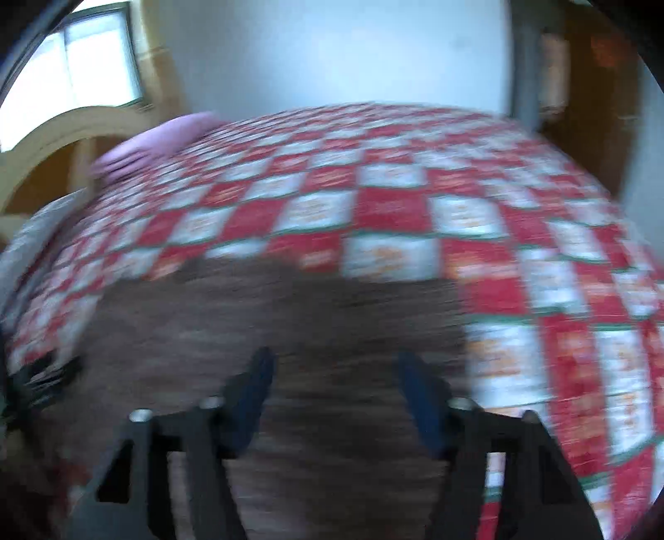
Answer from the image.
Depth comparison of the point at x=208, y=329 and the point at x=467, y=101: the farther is the point at x=467, y=101.
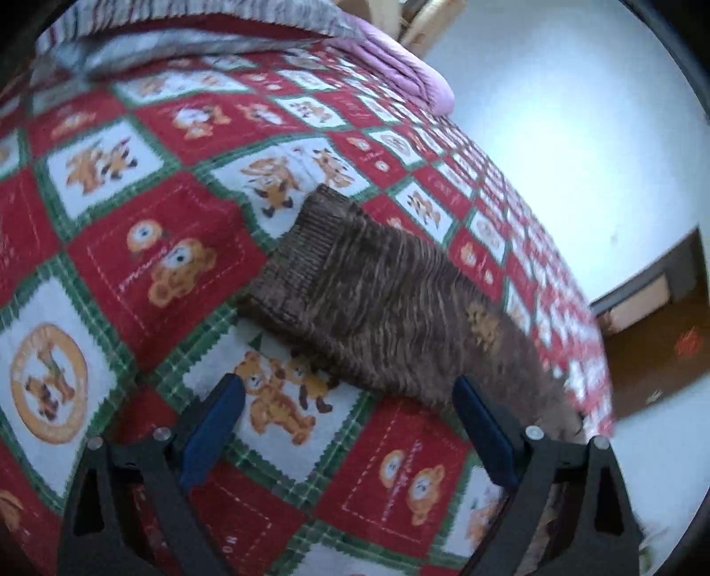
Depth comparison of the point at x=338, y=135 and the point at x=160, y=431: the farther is the point at x=338, y=135.
